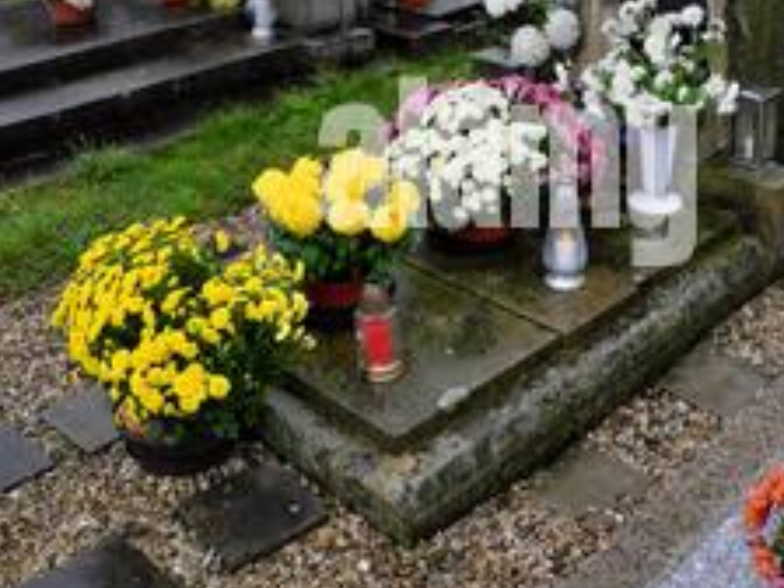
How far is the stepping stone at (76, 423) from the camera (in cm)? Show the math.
Edge pixels: (63, 394), (105, 449)
Real span ≈ 29.6 cm
Apparent span = √((105 - 63)² + (449 - 394)²) = 69 px
Focal length ≈ 1050 px
Depth = focal length · real span / apparent span = 1050 · 29.6 / 69 = 450.4 cm
